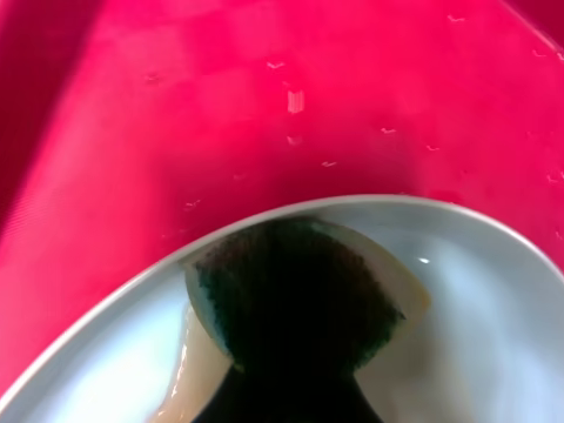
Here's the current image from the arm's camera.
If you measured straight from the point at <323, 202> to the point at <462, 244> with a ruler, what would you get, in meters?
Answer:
Somewhere around 0.042 meters.
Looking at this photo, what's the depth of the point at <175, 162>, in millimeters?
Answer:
Roughly 88 millimeters.
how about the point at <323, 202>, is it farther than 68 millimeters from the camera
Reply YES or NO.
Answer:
YES
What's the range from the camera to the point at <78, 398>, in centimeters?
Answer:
Approximately 8.9 centimeters.
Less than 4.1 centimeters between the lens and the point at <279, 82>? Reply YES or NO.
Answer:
NO
